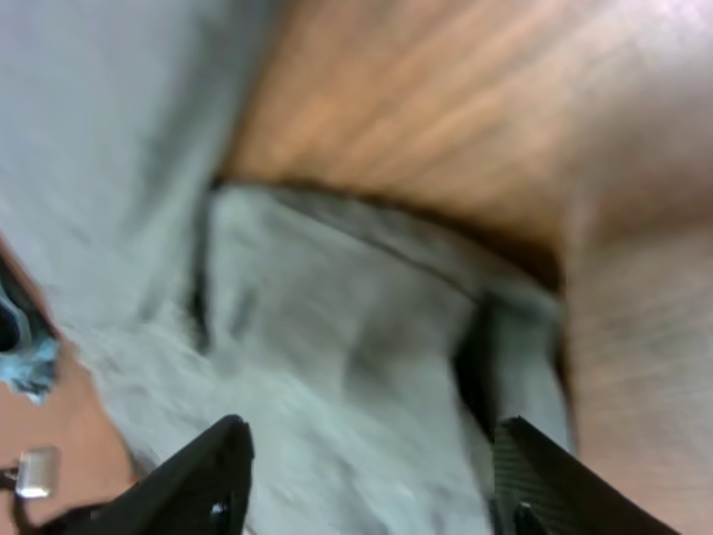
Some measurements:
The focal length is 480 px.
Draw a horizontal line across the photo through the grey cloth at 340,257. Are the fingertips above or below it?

In the photo, the fingertips are below the grey cloth at 340,257.

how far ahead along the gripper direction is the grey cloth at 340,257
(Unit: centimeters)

7.6 cm ahead.

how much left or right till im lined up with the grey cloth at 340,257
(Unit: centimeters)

I'd say 1.1 cm to the left.

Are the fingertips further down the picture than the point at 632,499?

No.

